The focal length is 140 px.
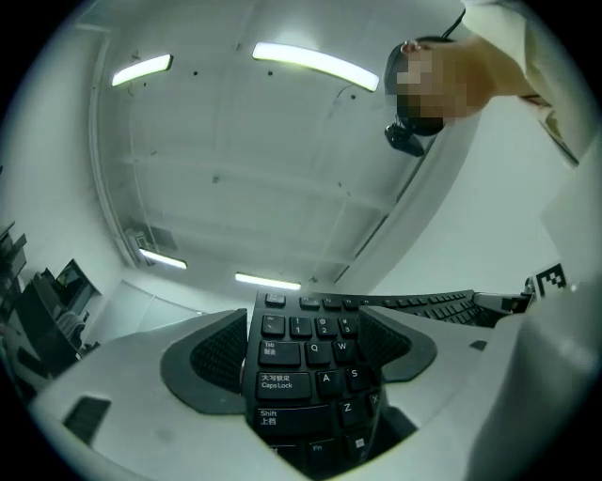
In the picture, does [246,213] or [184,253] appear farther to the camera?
[184,253]

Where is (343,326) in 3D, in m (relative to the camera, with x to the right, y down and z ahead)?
(0.029, 0.064, 0.094)

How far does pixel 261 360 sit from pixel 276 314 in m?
0.035

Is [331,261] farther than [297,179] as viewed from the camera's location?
Yes

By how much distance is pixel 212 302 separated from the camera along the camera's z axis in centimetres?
242.2

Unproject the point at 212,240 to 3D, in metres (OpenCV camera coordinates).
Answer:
(-1.938, 0.004, 2.682)

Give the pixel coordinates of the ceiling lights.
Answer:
[309, 61]

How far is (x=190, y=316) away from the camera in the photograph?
2064 mm

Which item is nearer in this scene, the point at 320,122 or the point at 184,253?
the point at 320,122

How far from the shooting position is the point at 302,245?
9.523 feet

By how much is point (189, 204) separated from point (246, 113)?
1.869 metres

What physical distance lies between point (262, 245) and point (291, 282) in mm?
892

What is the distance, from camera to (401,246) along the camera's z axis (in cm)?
191.8

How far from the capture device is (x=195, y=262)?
2872 millimetres

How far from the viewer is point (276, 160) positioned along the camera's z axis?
6.009ft

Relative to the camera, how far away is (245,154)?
5.733 feet

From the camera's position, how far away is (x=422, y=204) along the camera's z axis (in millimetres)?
1641

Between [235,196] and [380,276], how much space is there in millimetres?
2776
